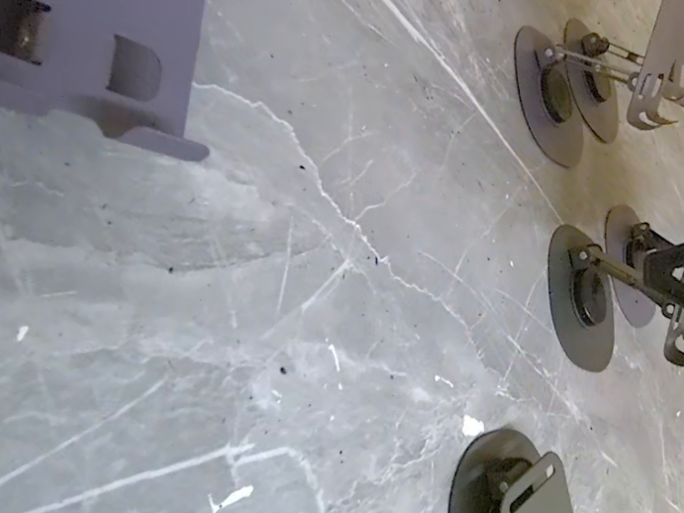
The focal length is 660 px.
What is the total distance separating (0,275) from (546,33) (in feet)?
1.15

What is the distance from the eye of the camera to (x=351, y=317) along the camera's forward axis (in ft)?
0.81

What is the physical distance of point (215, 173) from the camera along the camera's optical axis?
21.8 cm

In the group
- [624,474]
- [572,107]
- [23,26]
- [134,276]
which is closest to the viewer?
[23,26]

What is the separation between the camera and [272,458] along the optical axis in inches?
8.41

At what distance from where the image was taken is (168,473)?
0.627 feet

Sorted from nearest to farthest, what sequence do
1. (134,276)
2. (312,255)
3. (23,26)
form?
(23,26) < (134,276) < (312,255)

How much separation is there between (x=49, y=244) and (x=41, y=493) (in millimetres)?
55

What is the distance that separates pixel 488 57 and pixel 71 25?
0.770 ft

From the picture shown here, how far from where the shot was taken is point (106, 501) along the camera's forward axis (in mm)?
179

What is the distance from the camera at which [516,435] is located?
30.4cm

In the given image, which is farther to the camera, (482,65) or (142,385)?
(482,65)

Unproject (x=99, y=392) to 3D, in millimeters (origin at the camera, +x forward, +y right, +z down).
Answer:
(183, -58, 32)

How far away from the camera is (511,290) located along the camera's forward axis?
32.6 centimetres

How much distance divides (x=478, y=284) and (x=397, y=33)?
11.4 centimetres

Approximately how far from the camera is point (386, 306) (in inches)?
10.26

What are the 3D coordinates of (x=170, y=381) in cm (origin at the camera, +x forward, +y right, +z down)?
(19.6, -4.4, 3.2)

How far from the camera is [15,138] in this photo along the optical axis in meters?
0.18

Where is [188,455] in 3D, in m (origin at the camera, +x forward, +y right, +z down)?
(0.196, -0.039, 0.051)

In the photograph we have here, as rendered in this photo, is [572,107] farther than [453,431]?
Yes

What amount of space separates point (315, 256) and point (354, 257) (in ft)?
0.06

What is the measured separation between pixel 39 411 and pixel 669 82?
0.38 metres

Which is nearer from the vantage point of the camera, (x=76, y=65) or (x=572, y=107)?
(x=76, y=65)
